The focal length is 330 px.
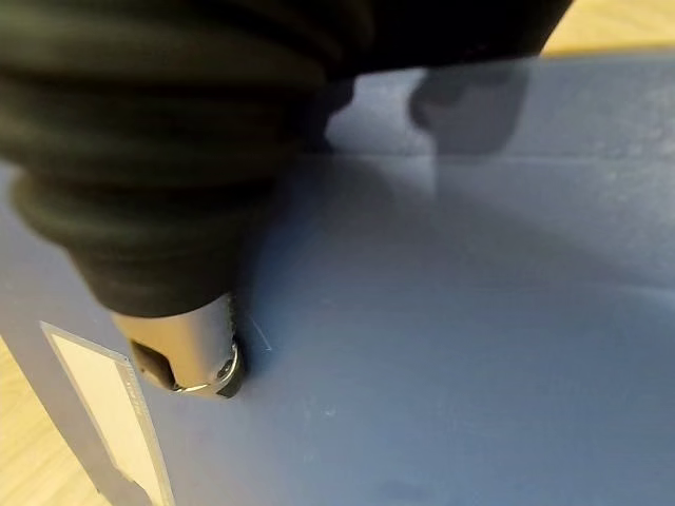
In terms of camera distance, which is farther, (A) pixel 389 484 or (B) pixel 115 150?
(A) pixel 389 484

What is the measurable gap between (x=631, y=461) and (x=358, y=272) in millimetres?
84

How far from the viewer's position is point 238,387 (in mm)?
129

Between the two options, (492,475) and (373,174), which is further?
(492,475)

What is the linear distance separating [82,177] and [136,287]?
0.029 m

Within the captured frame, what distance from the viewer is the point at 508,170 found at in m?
0.070

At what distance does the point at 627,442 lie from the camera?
0.081 meters

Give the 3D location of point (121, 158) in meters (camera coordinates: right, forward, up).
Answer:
(-0.038, 0.062, 0.020)

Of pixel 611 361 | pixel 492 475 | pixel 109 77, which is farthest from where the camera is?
pixel 492 475

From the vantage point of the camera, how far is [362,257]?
9.1 centimetres

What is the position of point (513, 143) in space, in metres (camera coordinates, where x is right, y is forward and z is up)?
(0.039, 0.068, 0.025)

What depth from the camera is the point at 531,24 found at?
11.0 centimetres

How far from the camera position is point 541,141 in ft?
0.217

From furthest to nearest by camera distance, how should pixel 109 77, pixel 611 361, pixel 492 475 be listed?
pixel 492 475, pixel 611 361, pixel 109 77

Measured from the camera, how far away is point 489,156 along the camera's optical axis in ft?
0.232

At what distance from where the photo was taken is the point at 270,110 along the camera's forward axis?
7.0 cm

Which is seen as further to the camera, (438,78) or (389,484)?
(389,484)

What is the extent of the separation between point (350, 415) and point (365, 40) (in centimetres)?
11.2

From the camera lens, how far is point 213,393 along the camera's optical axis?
0.391ft

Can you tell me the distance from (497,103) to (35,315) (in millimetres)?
243

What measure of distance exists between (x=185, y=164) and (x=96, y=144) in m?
0.015

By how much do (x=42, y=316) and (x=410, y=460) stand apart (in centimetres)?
20.6

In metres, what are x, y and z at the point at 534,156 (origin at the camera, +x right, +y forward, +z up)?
(0.043, 0.068, 0.022)
